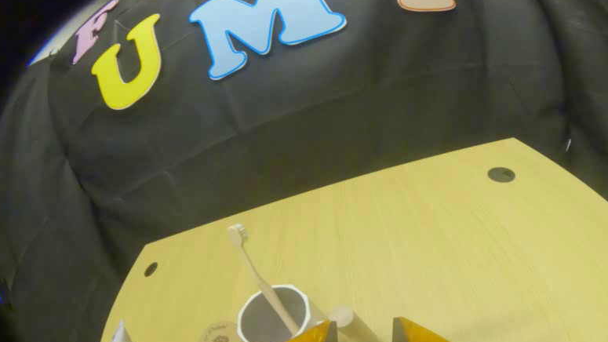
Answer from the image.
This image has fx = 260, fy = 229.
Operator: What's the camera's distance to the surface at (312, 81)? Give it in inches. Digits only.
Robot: 21.3
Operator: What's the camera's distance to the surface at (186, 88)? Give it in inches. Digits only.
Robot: 22.7
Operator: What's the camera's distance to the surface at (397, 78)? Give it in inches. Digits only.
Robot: 20.4
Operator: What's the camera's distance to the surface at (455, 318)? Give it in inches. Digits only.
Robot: 7.3
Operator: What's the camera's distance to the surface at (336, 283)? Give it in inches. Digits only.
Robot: 12.1
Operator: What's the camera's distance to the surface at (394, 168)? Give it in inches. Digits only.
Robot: 21.8
